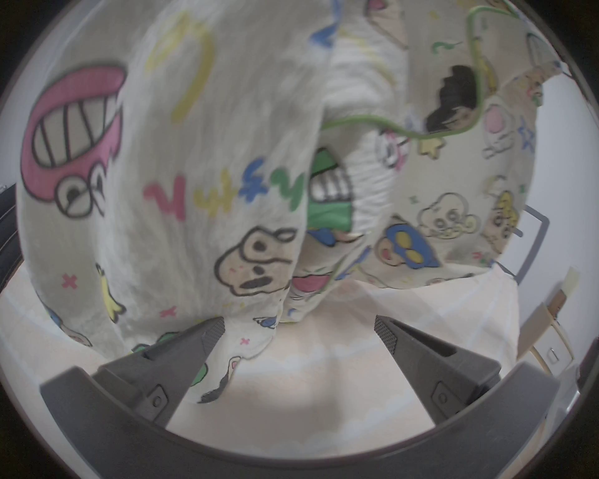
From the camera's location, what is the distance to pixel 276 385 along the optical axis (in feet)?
0.365

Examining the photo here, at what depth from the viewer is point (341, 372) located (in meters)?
0.130
